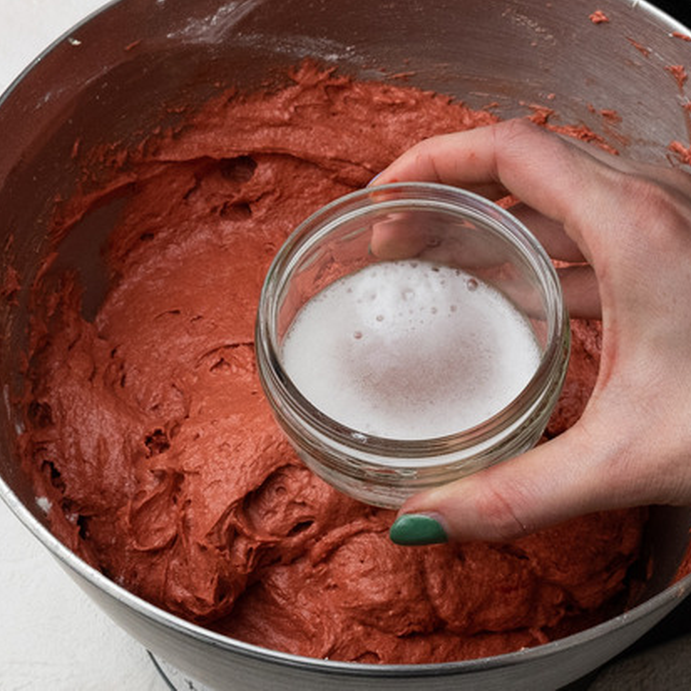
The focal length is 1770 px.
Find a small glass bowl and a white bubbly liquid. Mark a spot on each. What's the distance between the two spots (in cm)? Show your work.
Small glass bowl: at (427, 240), depth ~ 43.7 cm
White bubbly liquid: at (409, 350), depth ~ 41.3 cm
Difference across the image ~ 2.7 cm
Depth difference = 43.7 - 41.3 = 2.4 cm
Straight-line distance = sqrt(difference across the image**2 + depth difference**2) = sqrt(2.7**2 + 2.4**2) = 3.6 cm
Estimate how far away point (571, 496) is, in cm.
37.6
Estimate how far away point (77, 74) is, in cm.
46.1
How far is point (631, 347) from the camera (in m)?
0.380
